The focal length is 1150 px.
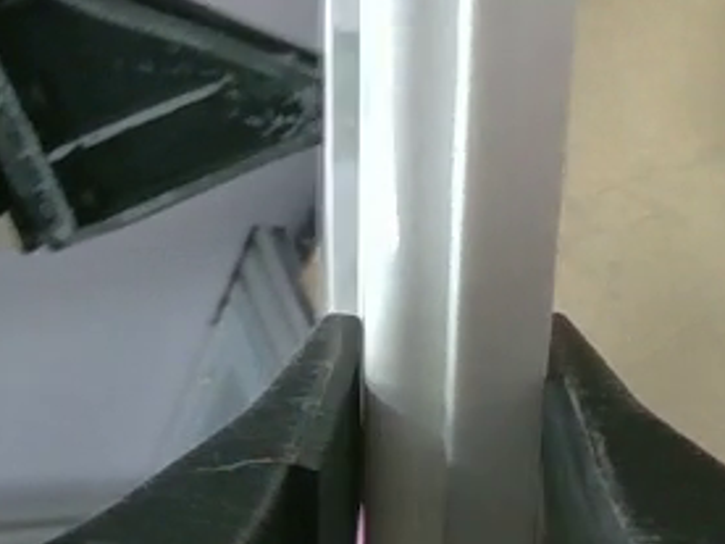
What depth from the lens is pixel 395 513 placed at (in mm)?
121

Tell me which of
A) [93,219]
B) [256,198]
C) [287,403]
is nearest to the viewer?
[287,403]

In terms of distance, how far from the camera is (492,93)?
4.00 inches

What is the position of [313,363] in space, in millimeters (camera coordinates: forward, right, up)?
(122, -5, -10)

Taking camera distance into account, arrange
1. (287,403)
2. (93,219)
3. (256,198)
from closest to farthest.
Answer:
1. (287,403)
2. (93,219)
3. (256,198)

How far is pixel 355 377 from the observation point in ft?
0.40

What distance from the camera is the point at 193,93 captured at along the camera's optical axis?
30.1cm

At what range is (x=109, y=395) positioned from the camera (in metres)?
0.87

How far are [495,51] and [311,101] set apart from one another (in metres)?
0.20

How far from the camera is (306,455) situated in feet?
0.31

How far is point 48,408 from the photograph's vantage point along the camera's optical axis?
2.793ft

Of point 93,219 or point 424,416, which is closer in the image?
point 424,416

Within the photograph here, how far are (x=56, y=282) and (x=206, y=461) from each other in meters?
0.70

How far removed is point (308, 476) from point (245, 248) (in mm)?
728

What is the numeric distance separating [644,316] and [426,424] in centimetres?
38.2

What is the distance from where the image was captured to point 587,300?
0.51 metres

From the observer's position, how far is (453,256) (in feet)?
0.36

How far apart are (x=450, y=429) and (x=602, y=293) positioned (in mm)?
401

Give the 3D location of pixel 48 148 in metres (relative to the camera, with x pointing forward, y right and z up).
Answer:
(0.298, -0.080, 0.032)

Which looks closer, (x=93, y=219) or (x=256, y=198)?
(x=93, y=219)

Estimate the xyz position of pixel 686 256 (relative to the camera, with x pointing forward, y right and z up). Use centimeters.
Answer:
(45.9, 13.3, 0.7)

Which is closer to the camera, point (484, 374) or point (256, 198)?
point (484, 374)

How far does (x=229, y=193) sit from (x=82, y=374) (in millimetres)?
181
